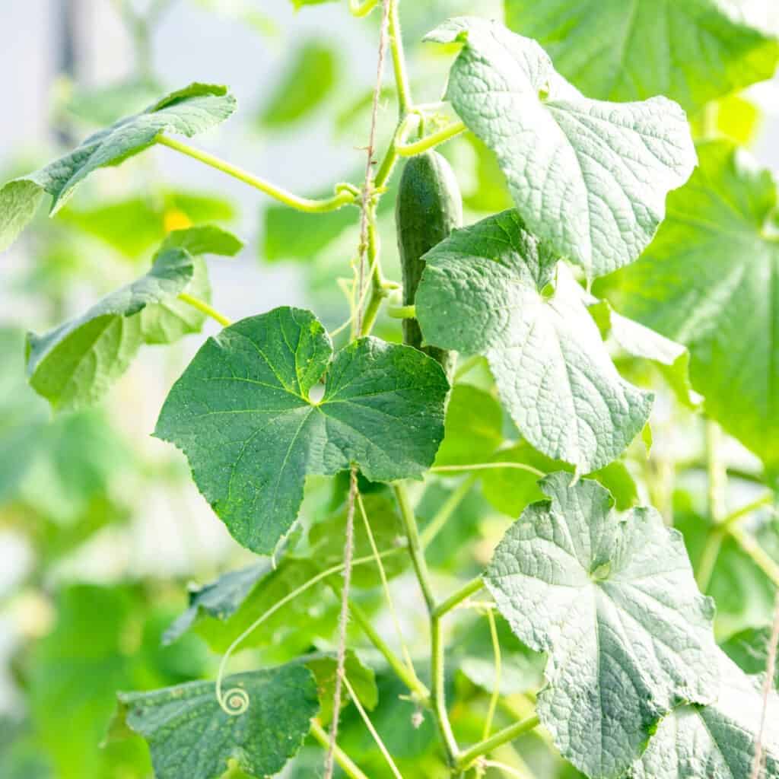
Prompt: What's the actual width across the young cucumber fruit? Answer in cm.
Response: 3.0 centimetres

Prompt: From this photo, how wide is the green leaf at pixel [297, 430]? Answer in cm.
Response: 13.6 centimetres

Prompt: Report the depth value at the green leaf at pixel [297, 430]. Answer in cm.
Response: 74.3 centimetres

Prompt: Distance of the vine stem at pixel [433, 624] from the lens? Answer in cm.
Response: 80.5 centimetres

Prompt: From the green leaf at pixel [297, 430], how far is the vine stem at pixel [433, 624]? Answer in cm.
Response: 13.3 centimetres

